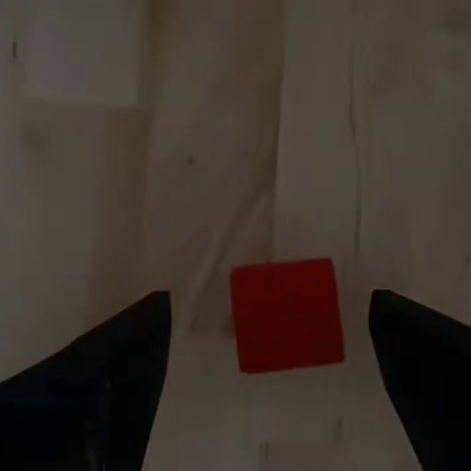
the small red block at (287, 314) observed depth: 114 millimeters
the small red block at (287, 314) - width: 28 millimeters
